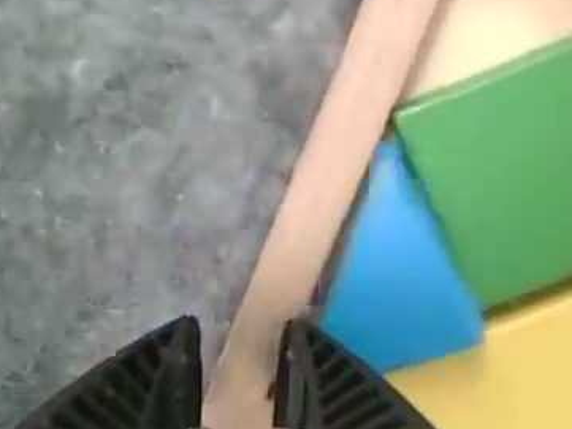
Q1. The spot at pixel (388, 242) is how far from the camera? [centimetres]
A1. Its depth is about 11.8 cm.

Q2. From the camera, how far is the spot at pixel (168, 132)? [centimetres]
A2. Approximately 12.5 cm.

Q3. In terms of depth, which comes first from the camera: the spot at pixel (331, 254) or the spot at pixel (377, 388)?
A3. The spot at pixel (377, 388) sits closer.

Q4. Find the depth of the spot at pixel (154, 390). [centimetres]
A4. About 10.5 cm.

Q5. Estimate how far from the lens the spot at pixel (140, 26) is. [centimetres]
A5. That's 12.1 cm.

Q6. the depth at the spot at pixel (233, 3)? [centimetres]
A6. Estimated at 12.0 cm.

Q7. What's the distance between the spot at pixel (331, 254) and the spot at pixel (388, 242)? [centimetres]
A7. Roughly 1.2 cm in a straight line.

